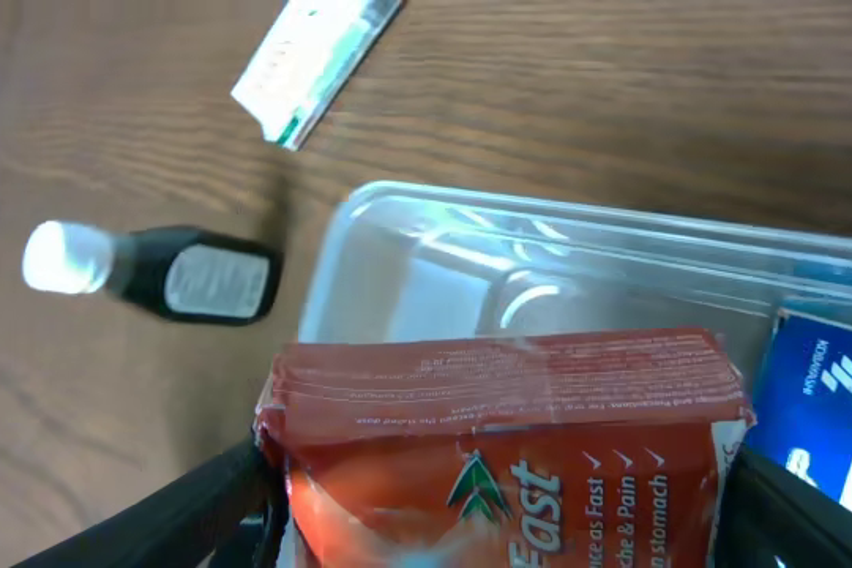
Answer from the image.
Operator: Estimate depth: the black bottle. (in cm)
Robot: 26.7
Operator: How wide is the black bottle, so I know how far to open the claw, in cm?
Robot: 4.1
